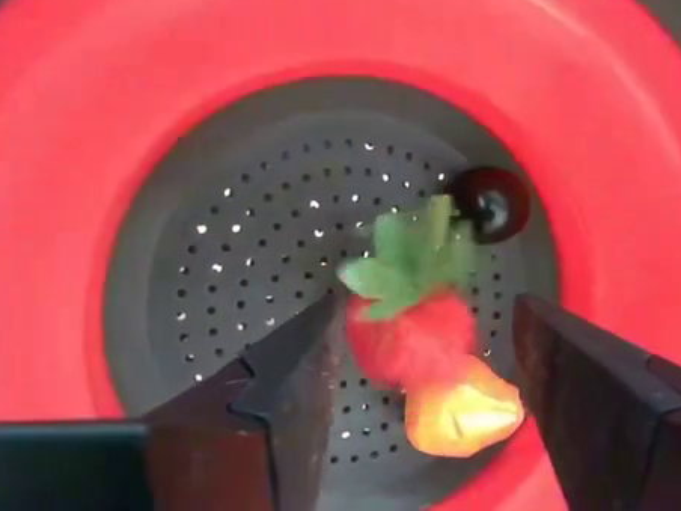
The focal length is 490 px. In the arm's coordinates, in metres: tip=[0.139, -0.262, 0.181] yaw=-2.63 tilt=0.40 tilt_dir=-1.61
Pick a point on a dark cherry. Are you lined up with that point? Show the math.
Dark cherry: at (493, 201)
Spot straight below the gripper: (402, 298)
Offset right in the image ≈ 0.029 m
Offset up in the image ≈ 0.029 m
Image right, in the arm's axes = (cos(yaw), sin(yaw)) = (cos(-2.63), sin(-2.63)) = (-0.872, -0.490)
Image up, in the arm's axes = (-sin(yaw), cos(yaw)) = (0.490, -0.872)
Move = offset right · image right + offset up · image up = 0.029 · (-0.872, -0.490) + 0.029 · (0.490, -0.872) = (-0.011, -0.039) m
Goal = tip + move = (0.139, -0.262) + (-0.011, -0.039) = (0.128, -0.301) m
Length of the move = √((-0.011)² + (-0.039)²) = 0.041 m
Lined up (within 0.02 m)? 0.041 ≥ 0.02, so no
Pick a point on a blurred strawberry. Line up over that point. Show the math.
Blurred strawberry: at (418, 338)
Spot straight below the gripper: (402, 298)
Offset right in the image ≈ 0.004 m
Offset up in the image ≈ -0.010 m
Image right, in the arm's axes = (cos(yaw), sin(yaw)) = (cos(-2.63), sin(-2.63)) = (-0.872, -0.490)
Image up, in the arm's axes = (-sin(yaw), cos(yaw)) = (0.490, -0.872)
Move = offset right · image right + offset up · image up = 0.004 · (-0.872, -0.490) + (-0.010) · (0.490, -0.872) = (-0.008, 0.007) m
Goal = tip + move = (0.139, -0.262) + (-0.008, 0.007) = (0.131, -0.255) m
Length of the move = √((-0.008)² + 0.007²) = 0.011 m
Lined up before the move (within 0.02 m)? 0.011 < 0.02, so yes
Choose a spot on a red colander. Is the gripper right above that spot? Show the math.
Red colander: at (140, 119)
Spot straight below the gripper: (402, 298)
Offset right in the image ≈ -0.065 m
Offset up in the image ≈ 0.044 m
Image right, in the arm's axes = (cos(yaw), sin(yaw)) = (cos(-2.63), sin(-2.63)) = (-0.872, -0.490)
Image up, in the arm's axes = (-sin(yaw), cos(yaw)) = (0.490, -0.872)
Move = offset right · image right + offset up · image up = -0.065 · (-0.872, -0.490) + 0.044 · (0.490, -0.872) = (0.078, -0.007) m
Goal = tip + move = (0.139, -0.262) + (0.078, -0.007) = (0.217, -0.269) m
Length of the move = √(0.078² + (-0.007)²) = 0.078 m
Lined up (within 0.02 m)? 0.078 ≥ 0.02, so no
